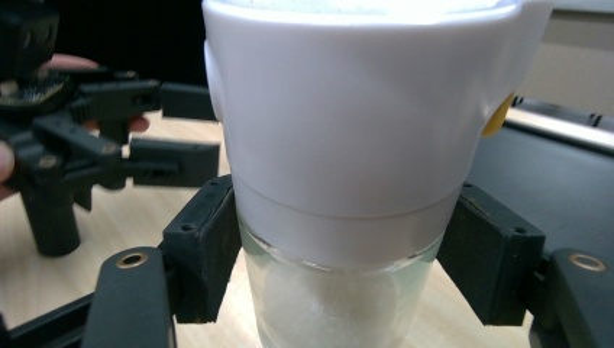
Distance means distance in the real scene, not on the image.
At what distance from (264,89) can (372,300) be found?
0.159 ft

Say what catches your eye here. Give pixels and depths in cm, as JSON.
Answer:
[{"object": "upright white-capped jar", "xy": [348, 180], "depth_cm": 4.5}]

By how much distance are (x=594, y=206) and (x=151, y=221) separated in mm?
335

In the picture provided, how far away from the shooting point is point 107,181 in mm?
134

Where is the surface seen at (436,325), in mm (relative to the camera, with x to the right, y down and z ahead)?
(69, 80, 166)

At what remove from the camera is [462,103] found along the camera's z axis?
42mm

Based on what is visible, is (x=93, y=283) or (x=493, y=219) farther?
(x=93, y=283)

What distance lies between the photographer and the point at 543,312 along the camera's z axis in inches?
2.45

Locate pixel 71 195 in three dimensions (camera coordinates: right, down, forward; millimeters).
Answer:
(-94, 8, 126)

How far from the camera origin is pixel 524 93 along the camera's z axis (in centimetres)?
143.1

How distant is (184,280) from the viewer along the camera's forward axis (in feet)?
0.220

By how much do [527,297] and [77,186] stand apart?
153 millimetres

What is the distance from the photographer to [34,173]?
0.121m

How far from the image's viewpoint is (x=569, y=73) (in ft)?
4.223

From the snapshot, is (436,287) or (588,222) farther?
(588,222)

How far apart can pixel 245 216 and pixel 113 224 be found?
0.711ft

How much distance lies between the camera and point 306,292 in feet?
0.211

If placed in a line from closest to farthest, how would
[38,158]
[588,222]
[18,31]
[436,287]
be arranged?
[38,158]
[18,31]
[436,287]
[588,222]
